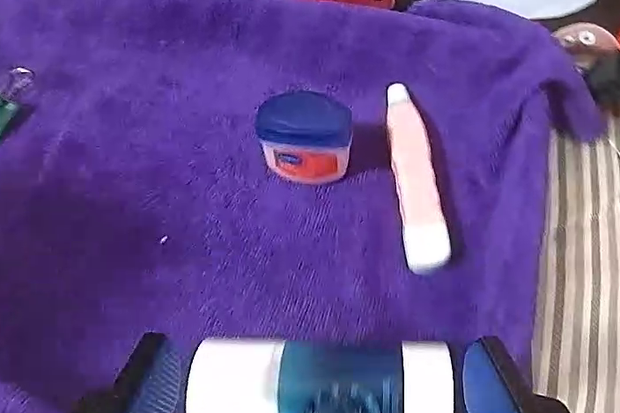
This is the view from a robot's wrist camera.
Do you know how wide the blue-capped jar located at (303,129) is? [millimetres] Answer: 35 millimeters
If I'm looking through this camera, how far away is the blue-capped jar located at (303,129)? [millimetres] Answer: The camera is 198 millimeters from the blue-capped jar located at (303,129).
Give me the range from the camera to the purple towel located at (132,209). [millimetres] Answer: The camera is 219 millimeters from the purple towel located at (132,209).
